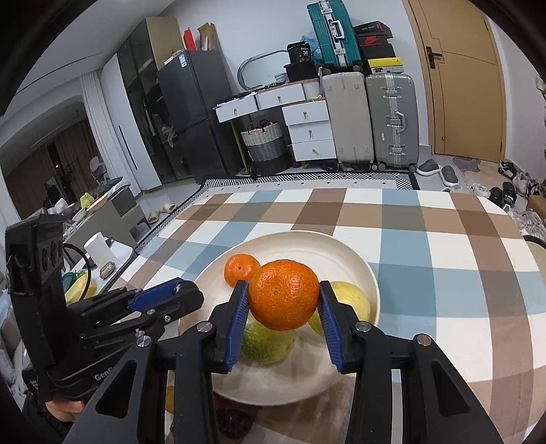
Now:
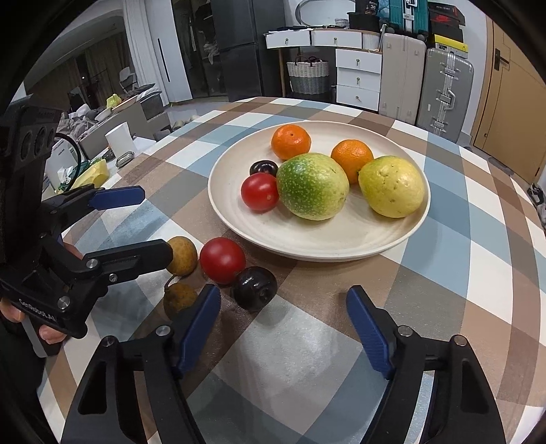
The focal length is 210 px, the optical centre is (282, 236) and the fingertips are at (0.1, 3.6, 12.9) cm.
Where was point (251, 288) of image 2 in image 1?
[230, 428]
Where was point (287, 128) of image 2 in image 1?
[235, 261]
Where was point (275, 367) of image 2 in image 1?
out of view
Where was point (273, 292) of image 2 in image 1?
[249, 426]
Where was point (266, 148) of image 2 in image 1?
[223, 278]
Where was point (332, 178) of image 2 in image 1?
[273, 337]
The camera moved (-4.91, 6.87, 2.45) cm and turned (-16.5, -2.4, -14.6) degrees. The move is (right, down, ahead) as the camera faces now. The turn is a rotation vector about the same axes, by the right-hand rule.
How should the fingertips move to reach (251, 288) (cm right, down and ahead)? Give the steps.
In image 1: (230, 428)
Lens distortion: too large to triangulate
Depth by eye ≈ 12.3 cm
Right of the camera = (x - centre x) · depth / focal length = (251 - 282) · 12.3 / 210 = -1.8 cm
Down from the camera = (y - centre y) · depth / focal length = (288 - 236) · 12.3 / 210 = 3.0 cm
Offset = (right, down, depth) - fingertips = (-1.8, 3.0, 12.3) - (0.1, 3.6, 12.9) = (-1.9, -0.6, -0.6) cm
Would the fingertips close on that exact spot? maybe
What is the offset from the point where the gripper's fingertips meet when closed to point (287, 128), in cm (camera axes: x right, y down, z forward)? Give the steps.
In image 1: (235, 261)
Lens distortion: too large to triangulate
Depth by eye ≈ 21.7 cm
Right of the camera ≈ 0.6 cm
Down from the camera ≈ -12.3 cm
Offset = (right, down, depth) - fingertips = (0.6, -12.3, 21.7) - (0.1, 3.6, 12.9) = (0.5, -15.9, 8.8) cm
Would the fingertips close on that exact spot? no
